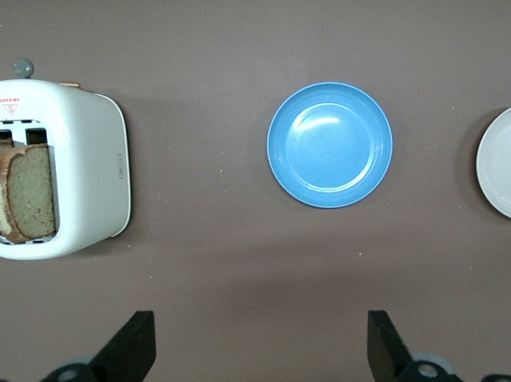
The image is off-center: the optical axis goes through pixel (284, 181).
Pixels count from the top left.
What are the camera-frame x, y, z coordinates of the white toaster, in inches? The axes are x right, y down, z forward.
[-10.1, -2.8, 17.7]
